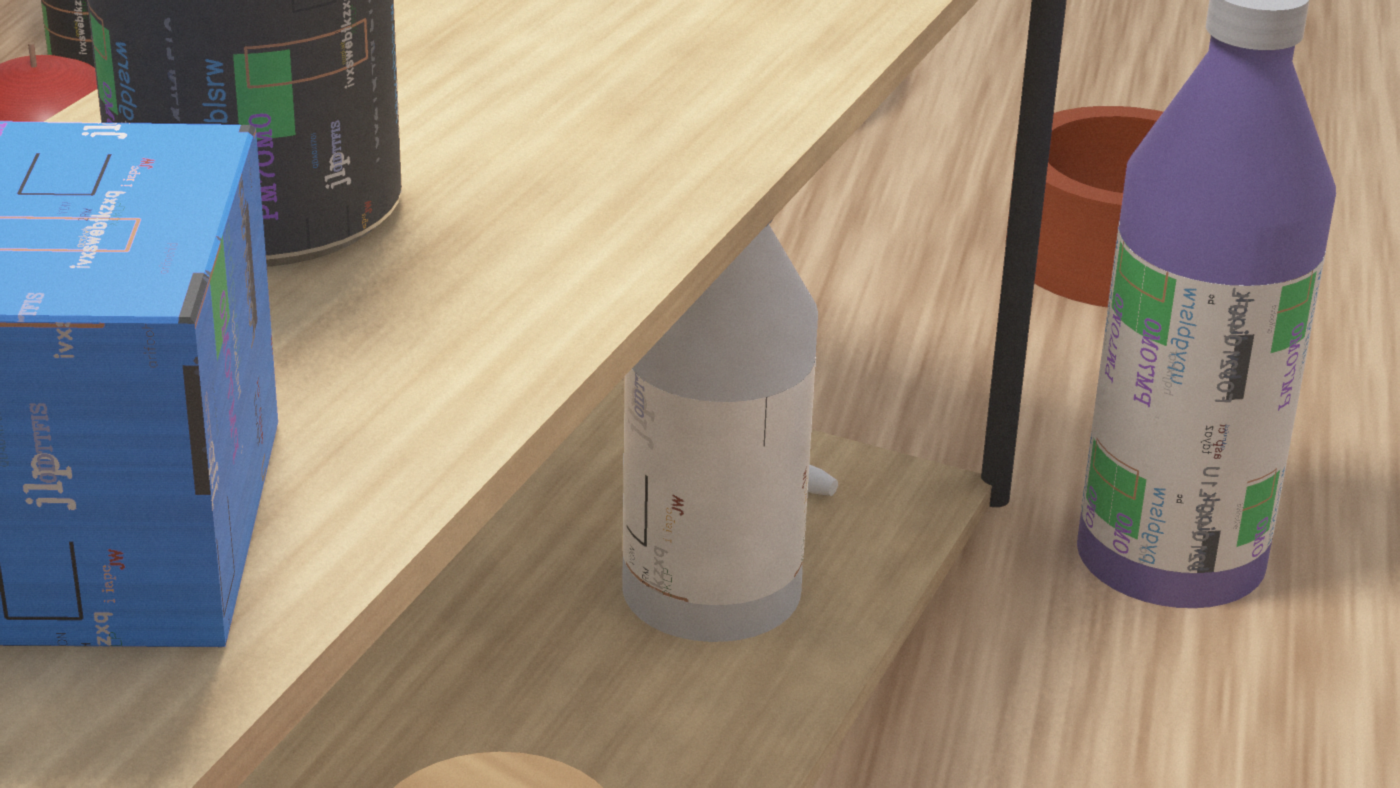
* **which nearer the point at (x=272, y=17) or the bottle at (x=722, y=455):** The point at (x=272, y=17).
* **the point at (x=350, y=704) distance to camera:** 753 mm.
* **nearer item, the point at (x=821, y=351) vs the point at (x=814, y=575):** The point at (x=814, y=575).
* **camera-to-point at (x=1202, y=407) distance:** 781 mm.
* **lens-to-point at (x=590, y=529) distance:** 838 mm.
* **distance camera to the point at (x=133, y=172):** 424 mm.
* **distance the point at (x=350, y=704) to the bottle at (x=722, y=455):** 140 mm.
